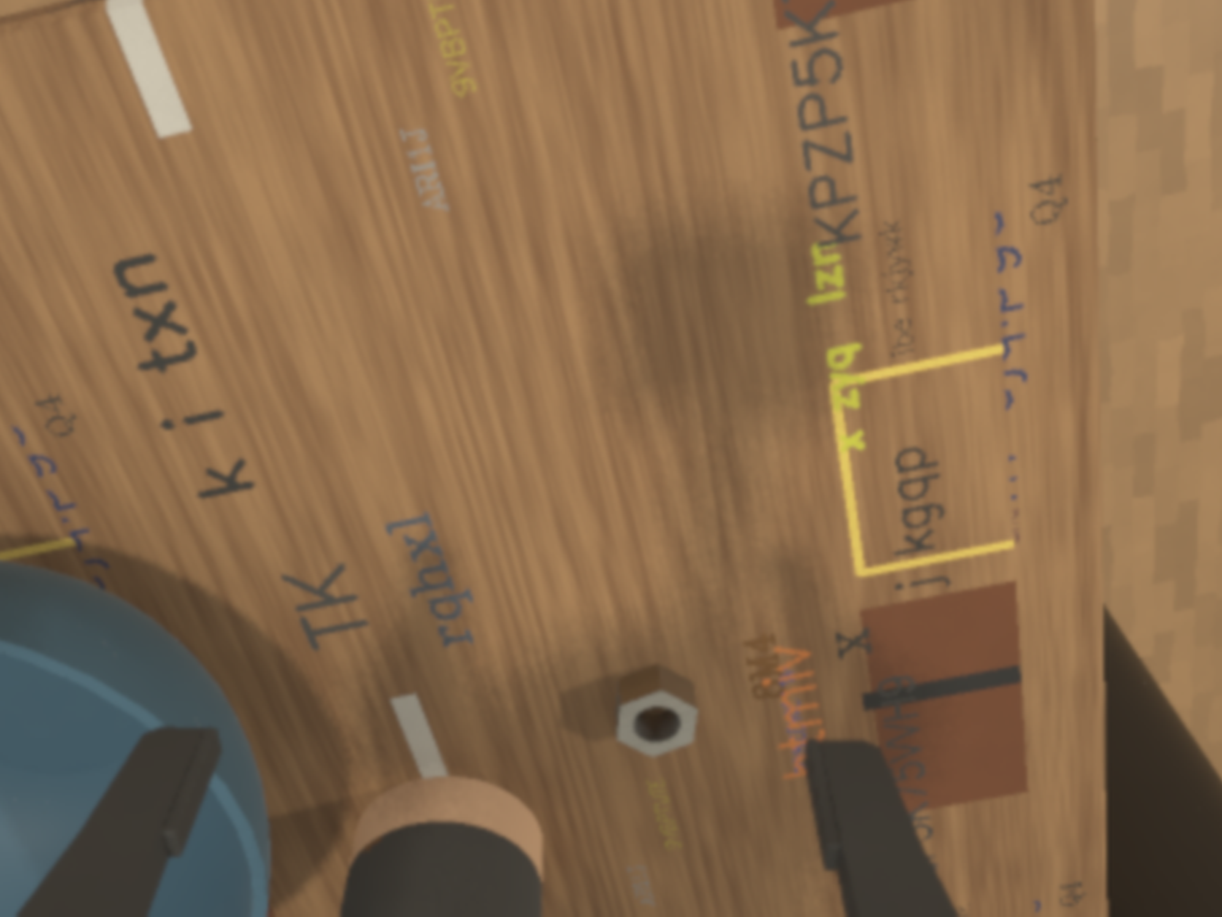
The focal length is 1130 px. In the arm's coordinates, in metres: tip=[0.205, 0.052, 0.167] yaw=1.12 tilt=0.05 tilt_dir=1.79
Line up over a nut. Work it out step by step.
Nut: at (661, 723)
Where the gripper would land: (533, 329)
Offset right in the picture ~ 0.032 m
Offset up in the picture ~ -0.110 m
Picture right, in the arm's axes = (cos(yaw), sin(yaw)) = (cos(1.12), sin(1.12)) = (0.436, 0.900)
Picture up, in the arm's axes = (-sin(yaw), cos(yaw)) = (-0.900, 0.436)
Move = offset right * picture right + offset up * picture up = 0.032 * (0.436, 0.900) + (-0.110) * (-0.900, 0.436) = (0.113, -0.019) m
Goal = tip + move = (0.205, 0.052) + (0.113, -0.019) = (0.318, 0.033) m
Distance to move = sqrt(0.113**2 + (-0.019)**2) = 0.115 m
Lined up before the move (within 0.02 m)? 0.115 >= 0.02, so no
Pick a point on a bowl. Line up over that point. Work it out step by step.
Bowl: at (50, 739)
Where the gripper would land: (533, 329)
Offset right in the picture ~ -0.125 m
Offset up in the picture ~ -0.114 m
Picture right, in the arm's axes = (cos(yaw), sin(yaw)) = (cos(1.12), sin(1.12)) = (0.436, 0.900)
Picture up, in the arm's axes = (-sin(yaw), cos(yaw)) = (-0.900, 0.436)
Move = offset right * picture right + offset up * picture up = -0.125 * (0.436, 0.900) + (-0.114) * (-0.900, 0.436) = (0.048, -0.162) m
Goal = tip + move = (0.205, 0.052) + (0.048, -0.162) = (0.253, -0.110) m
Distance to move = sqrt(0.048**2 + (-0.162)**2) = 0.169 m
Lined up before the move (within 0.02 m)? 0.169 >= 0.02, so no
